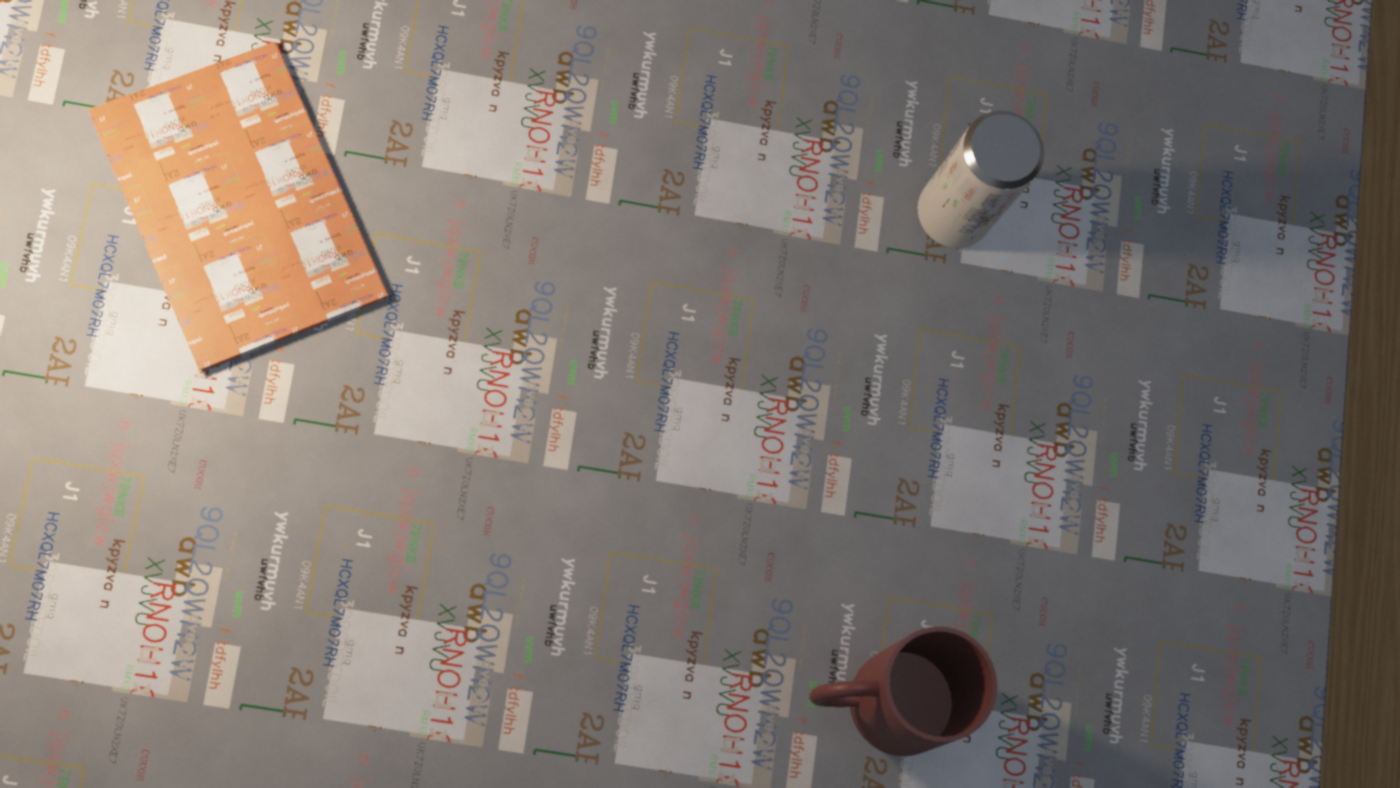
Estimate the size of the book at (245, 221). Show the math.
Physical span ≈ 19.3 cm
Opposite edges: (183, 75), (294, 335)
Span in the image = sqrt((294 - 183)^2 + (335 - 75)^2) = 283 px
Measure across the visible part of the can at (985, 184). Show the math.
Physical span ≈ 5.1 cm
Opposite edges: (949, 154), (1010, 205)
Span in the image = sqrt((1010 - 949)^2 + (205 - 154)^2) = 80 px
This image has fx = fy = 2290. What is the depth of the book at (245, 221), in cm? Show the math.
Depth = focal length * physical span / span in the image = 2290 * 19.3 / 283 = 156.2 cm
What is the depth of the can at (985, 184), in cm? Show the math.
Depth = focal length * physical span / span in the image = 2290 * 5.1 / 80 = 146.0 cm
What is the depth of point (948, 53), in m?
1.612
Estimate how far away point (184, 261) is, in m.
1.490
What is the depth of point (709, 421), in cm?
152.4
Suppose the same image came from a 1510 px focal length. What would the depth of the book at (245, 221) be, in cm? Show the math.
Depth = focal length * physical span / span in the image = 1510 * 19.3 / 283 = 103.0 cm
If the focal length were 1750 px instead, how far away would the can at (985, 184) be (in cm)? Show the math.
Depth = focal length * physical span / span in the image = 1750 * 5.1 / 80 = 111.6 cm
